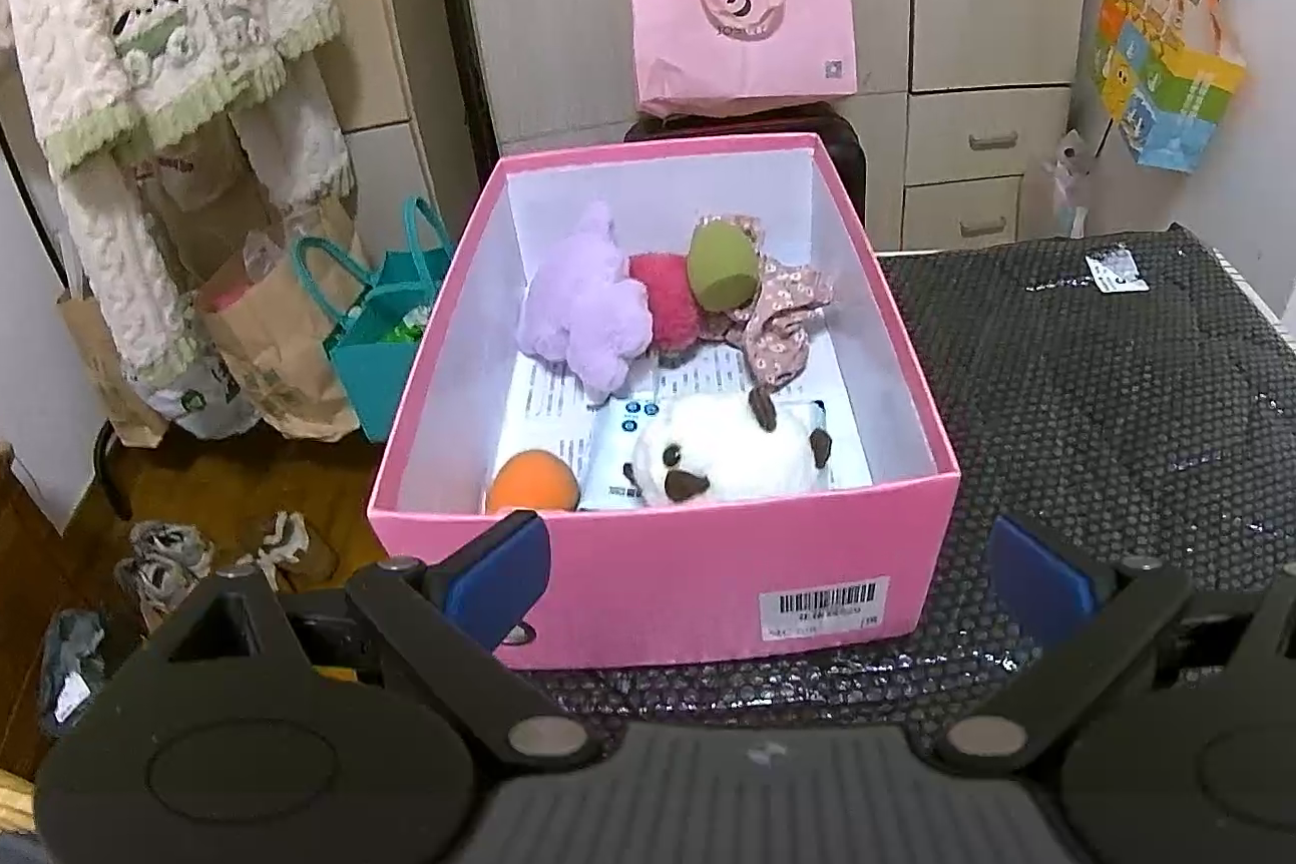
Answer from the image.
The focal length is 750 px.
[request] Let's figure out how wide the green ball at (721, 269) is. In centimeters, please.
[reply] around 4.0 cm
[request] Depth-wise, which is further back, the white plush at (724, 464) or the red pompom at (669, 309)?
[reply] the red pompom
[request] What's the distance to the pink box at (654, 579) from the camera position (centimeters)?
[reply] around 25.2 cm
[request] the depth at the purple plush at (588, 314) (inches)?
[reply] around 15.5 in
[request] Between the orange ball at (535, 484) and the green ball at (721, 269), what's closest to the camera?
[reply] the orange ball
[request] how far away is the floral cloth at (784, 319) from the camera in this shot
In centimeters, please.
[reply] around 41.7 cm
